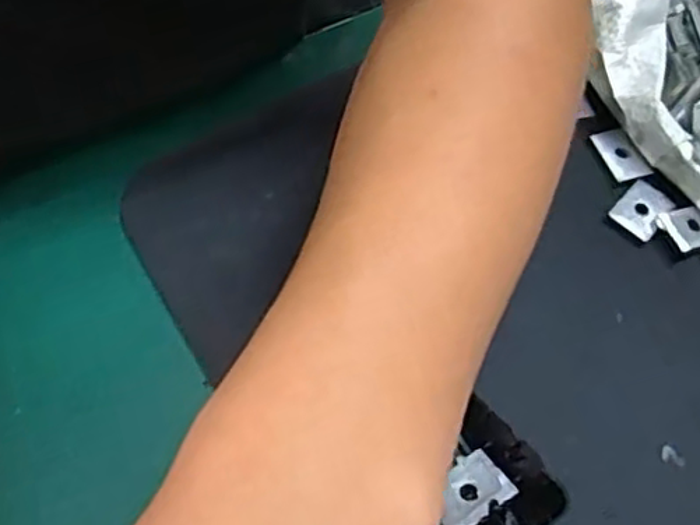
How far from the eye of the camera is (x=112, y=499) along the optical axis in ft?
0.991

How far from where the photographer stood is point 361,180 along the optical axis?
0.694 feet

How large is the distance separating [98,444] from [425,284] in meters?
0.171

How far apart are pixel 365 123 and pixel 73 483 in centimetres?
18.0

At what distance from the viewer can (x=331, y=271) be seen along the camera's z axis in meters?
0.195

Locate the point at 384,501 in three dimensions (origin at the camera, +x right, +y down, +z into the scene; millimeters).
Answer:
(7, 49, 176)

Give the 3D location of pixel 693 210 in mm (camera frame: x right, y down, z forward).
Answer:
(152, -26, 361)

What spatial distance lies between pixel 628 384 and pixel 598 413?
1.8 centimetres

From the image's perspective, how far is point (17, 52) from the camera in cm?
27.1

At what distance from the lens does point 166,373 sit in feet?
1.046

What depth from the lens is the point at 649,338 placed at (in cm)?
34.1

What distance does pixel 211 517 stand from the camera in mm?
168

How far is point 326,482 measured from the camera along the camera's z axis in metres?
0.173

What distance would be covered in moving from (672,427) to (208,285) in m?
0.192

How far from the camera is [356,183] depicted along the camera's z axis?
21.3cm

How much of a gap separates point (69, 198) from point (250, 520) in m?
0.224

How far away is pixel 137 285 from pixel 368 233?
0.165 metres

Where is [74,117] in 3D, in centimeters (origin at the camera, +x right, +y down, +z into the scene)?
(-12.9, -6.8, 34.9)
